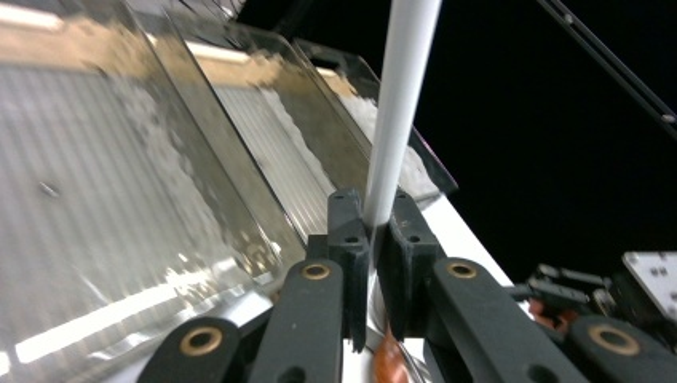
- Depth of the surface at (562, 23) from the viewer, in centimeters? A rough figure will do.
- Approximately 99 centimeters.
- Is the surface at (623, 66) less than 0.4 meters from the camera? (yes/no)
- No.
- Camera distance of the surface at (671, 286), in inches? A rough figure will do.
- Approximately 11 inches.
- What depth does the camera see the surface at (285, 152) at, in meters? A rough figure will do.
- Approximately 0.42 meters.
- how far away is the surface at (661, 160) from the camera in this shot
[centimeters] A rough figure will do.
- Approximately 94 centimeters.
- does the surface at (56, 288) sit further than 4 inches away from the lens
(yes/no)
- Yes.
